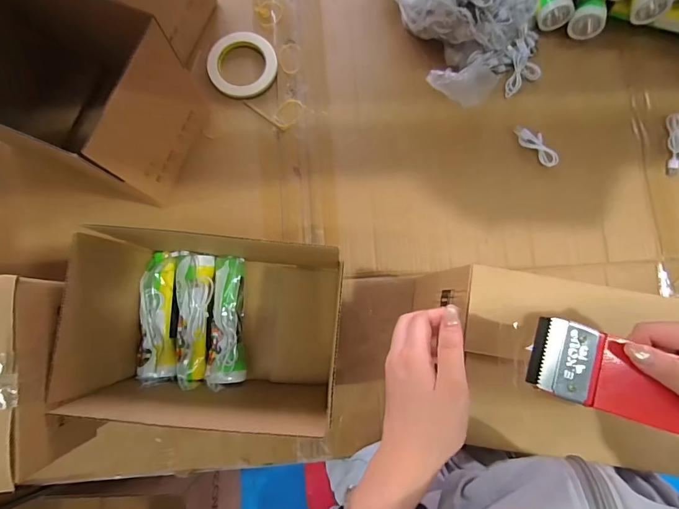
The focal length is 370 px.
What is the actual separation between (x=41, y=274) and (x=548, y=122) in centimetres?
84.0

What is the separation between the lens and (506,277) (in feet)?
1.227

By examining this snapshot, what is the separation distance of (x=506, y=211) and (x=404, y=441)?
1.427 feet

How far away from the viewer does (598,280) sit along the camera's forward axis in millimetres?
592

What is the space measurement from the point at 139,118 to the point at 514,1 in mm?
601

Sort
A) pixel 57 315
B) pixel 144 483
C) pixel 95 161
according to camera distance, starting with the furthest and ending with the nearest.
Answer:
pixel 144 483 → pixel 95 161 → pixel 57 315

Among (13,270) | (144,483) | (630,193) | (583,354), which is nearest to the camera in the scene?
(583,354)

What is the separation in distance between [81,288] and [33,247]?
284mm

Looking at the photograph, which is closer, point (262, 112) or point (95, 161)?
point (95, 161)

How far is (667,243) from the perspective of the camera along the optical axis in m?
0.592

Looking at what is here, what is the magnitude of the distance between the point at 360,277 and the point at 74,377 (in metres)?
0.367

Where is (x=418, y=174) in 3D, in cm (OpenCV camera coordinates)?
(12.4, -12.7, 58.7)

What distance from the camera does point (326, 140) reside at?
58.4 centimetres

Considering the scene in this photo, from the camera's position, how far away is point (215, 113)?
1.961ft

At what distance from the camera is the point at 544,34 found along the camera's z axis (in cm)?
63.3

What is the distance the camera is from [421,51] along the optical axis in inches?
24.25

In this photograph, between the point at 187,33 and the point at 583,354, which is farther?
the point at 187,33

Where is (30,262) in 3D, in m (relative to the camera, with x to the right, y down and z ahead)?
(-0.464, 0.013, 0.559)

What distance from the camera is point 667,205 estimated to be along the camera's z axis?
1.956 ft

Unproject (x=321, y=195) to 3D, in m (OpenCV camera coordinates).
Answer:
(-0.028, -0.092, 0.577)

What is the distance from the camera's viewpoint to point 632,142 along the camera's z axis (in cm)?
61.5

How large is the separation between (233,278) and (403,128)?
1.143 ft

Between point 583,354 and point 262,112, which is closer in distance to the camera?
point 583,354
